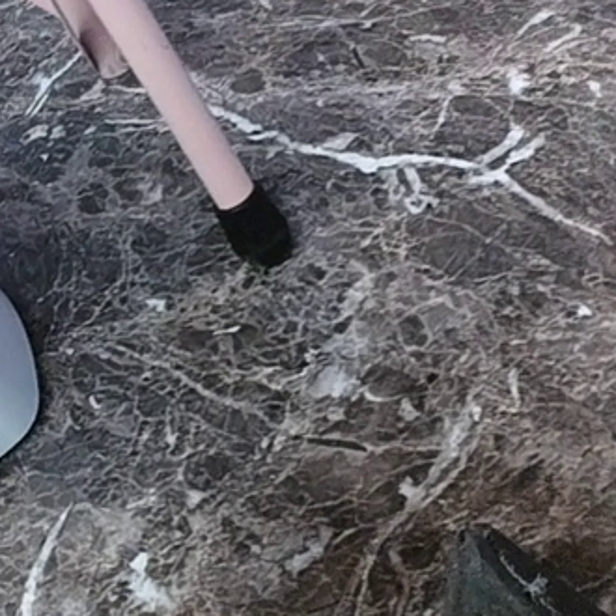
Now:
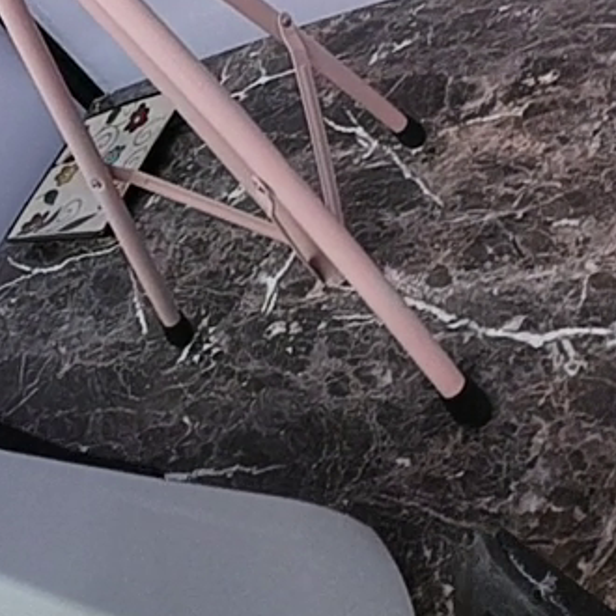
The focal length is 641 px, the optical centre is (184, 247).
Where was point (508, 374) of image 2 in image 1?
[322, 202]
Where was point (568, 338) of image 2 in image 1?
[414, 167]
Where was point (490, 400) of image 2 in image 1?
[290, 231]
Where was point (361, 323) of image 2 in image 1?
[137, 129]
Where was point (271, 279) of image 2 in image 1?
[46, 79]
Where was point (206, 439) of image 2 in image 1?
out of view
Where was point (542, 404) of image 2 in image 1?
[366, 246]
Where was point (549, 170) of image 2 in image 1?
out of view
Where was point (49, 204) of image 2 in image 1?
out of view
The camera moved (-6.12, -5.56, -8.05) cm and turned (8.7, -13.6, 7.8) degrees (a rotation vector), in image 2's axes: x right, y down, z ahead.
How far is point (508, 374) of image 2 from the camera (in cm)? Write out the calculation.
Match in image 1: (322, 202)
Lens distortion: too large to triangulate
Depth by eye ≈ 28.4 cm
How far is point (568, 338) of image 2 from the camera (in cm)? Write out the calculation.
Match in image 1: (414, 167)
Lens distortion: too large to triangulate
Depth by eye ≈ 27.2 cm
